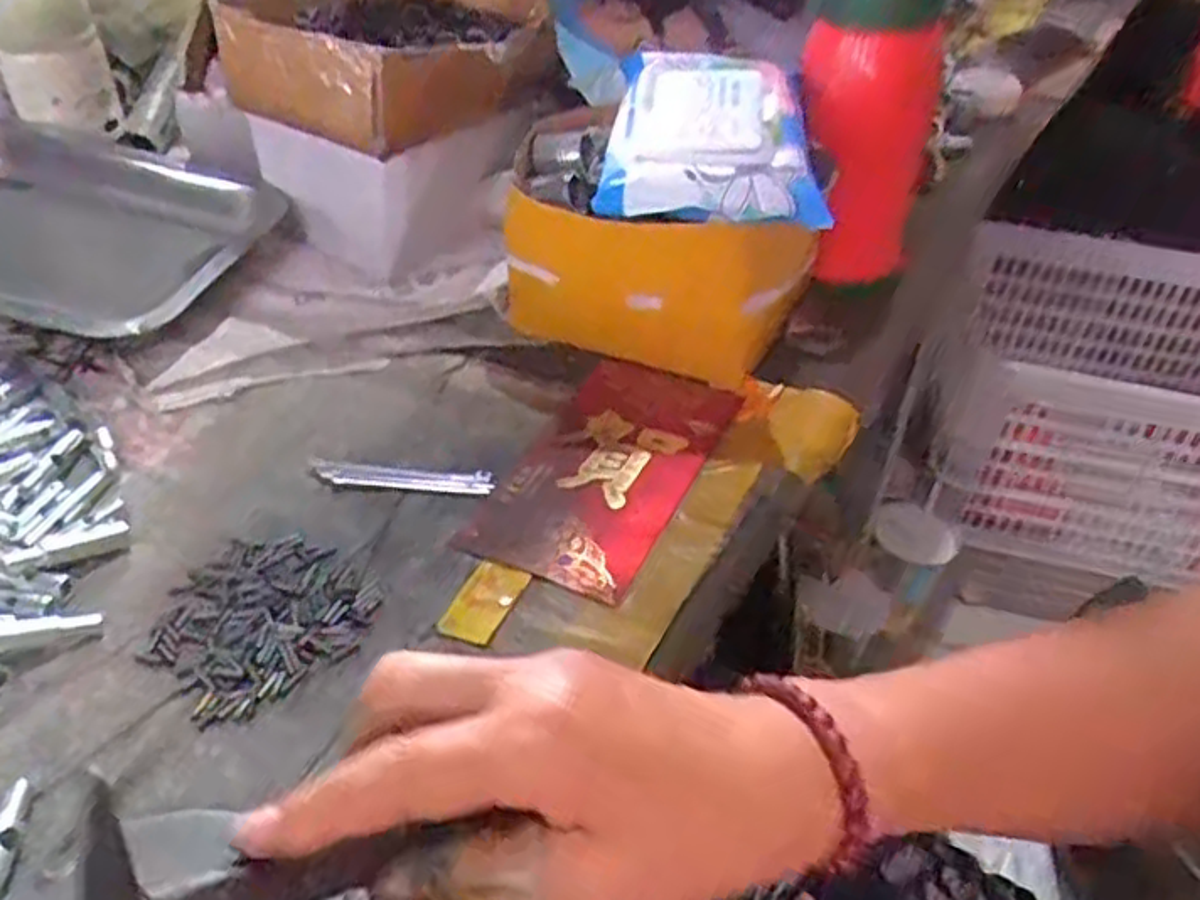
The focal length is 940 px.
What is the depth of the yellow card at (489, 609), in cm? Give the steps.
Endpoints: (507, 566), (458, 640)
Real span ≈ 3.9 cm
Span in the image = √((507 − 458)² + (640 − 566)²) = 89 px
Distance from the camera = focal length × real span ÷ span in the image = 940 × 3.9 ÷ 89 = 41.2 cm
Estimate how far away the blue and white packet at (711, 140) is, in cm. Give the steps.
Endpoints: (589, 203), (827, 203)
Real span ≈ 12.6 cm
Span in the image = 827 − 589 = 238 px
Distance from the camera = focal length × real span ÷ span in the image = 940 × 12.6 ÷ 238 = 49.8 cm
